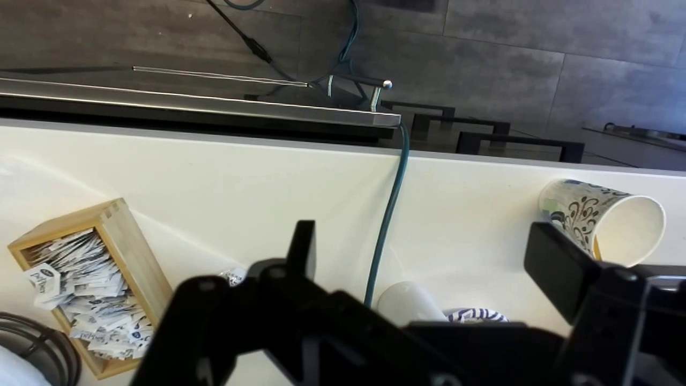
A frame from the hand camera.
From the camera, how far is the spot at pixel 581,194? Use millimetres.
456 millimetres.
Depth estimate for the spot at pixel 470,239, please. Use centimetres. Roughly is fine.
52 centimetres.
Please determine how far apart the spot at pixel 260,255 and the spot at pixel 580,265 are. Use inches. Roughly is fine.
16 inches.
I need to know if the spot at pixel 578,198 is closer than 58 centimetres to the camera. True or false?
True.
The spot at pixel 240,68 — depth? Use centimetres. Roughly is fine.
120 centimetres.
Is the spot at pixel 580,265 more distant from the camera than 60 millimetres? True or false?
True.
